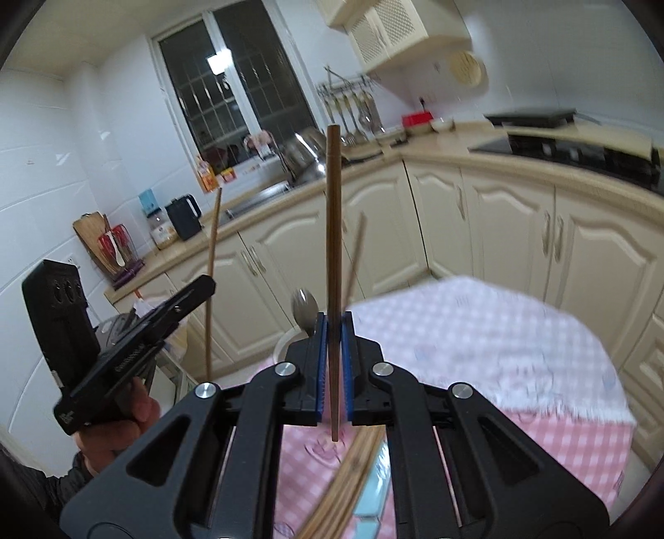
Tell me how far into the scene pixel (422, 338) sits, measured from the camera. 33.9 cm
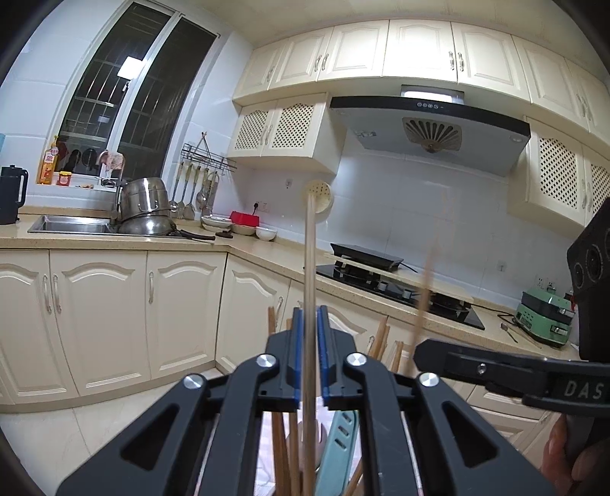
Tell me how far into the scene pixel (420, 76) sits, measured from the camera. 73.9 cm
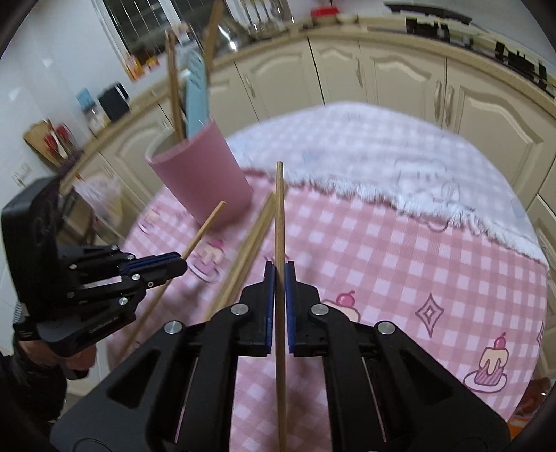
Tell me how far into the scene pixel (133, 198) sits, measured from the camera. 107.7 cm
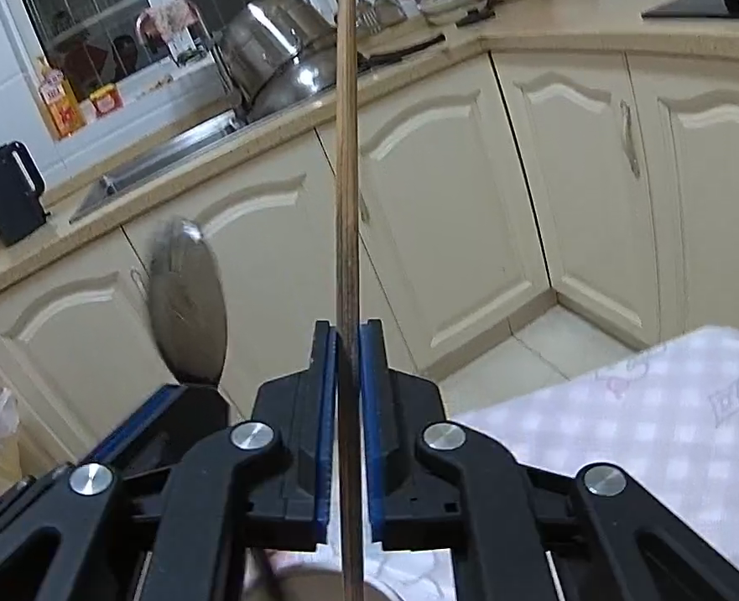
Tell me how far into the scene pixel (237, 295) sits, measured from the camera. 104.9 cm
